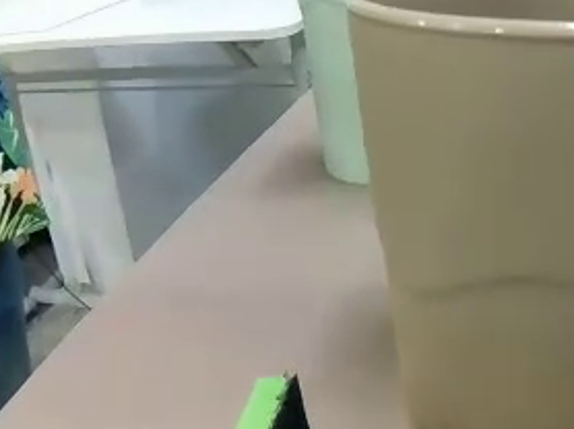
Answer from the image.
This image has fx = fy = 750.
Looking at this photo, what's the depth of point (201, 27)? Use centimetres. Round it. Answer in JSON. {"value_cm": 105}
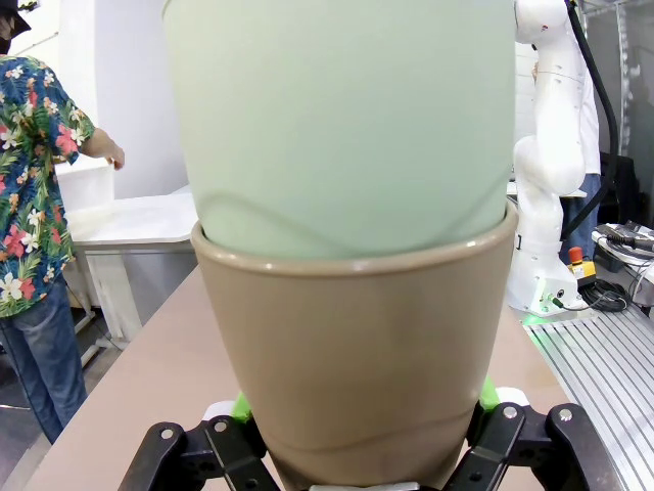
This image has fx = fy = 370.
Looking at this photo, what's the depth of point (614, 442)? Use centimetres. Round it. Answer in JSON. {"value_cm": 40}
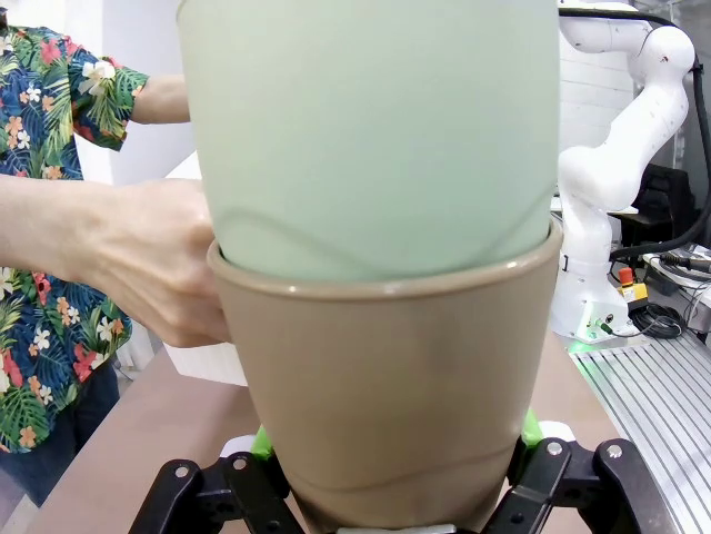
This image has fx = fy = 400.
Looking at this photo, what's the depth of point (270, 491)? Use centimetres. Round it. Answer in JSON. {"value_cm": 8}
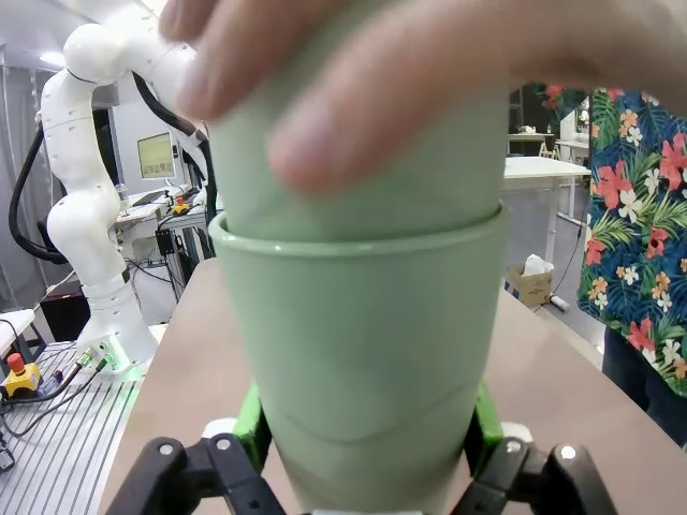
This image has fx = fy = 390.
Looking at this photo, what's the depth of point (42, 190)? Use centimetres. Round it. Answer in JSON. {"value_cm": 349}
